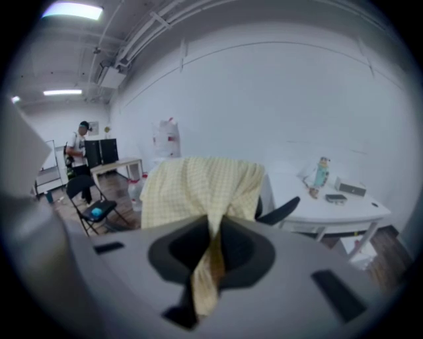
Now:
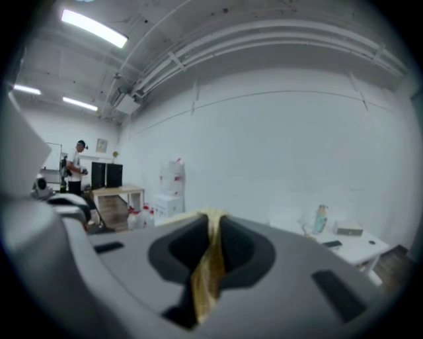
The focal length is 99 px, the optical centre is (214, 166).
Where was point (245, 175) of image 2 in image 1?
[241, 127]
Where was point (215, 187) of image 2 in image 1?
[211, 142]
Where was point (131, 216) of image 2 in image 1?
[131, 186]
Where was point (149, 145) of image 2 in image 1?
[140, 113]
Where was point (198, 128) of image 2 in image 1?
[189, 83]
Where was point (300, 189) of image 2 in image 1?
[300, 141]
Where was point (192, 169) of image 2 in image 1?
[186, 127]
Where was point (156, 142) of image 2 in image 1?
[146, 107]
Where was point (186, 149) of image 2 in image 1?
[178, 107]
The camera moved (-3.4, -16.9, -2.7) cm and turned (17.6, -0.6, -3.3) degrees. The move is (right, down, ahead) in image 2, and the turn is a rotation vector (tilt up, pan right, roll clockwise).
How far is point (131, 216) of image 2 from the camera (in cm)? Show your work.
In image 1: (131, 186)
Lens distortion: too large to triangulate
Depth ≈ 117.0 cm
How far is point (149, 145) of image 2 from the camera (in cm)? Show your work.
In image 1: (140, 113)
Lens distortion: too large to triangulate
Depth ≈ 186.6 cm
